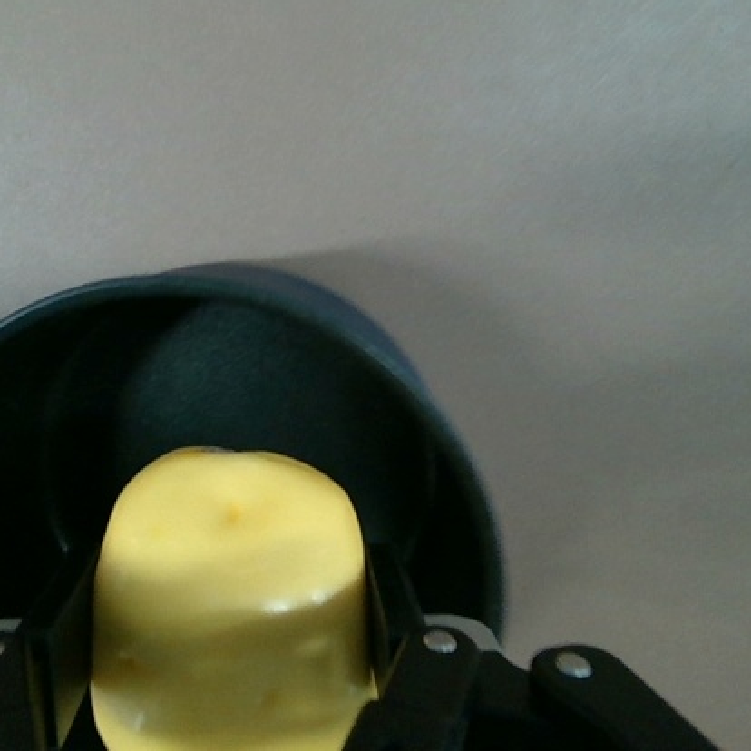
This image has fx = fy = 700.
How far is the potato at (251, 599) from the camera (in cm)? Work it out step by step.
Real size ≈ 5.2 cm
Endpoints: (93, 599), (365, 599)
Size in pixels = 365 - 93 = 272 px
Distance from the camera = focal length × real size / size in pixels = 700 × 5.2 / 272 = 13.4 cm
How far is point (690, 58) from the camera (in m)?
0.224
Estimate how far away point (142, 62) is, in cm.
24.3
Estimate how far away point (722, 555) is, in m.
0.250
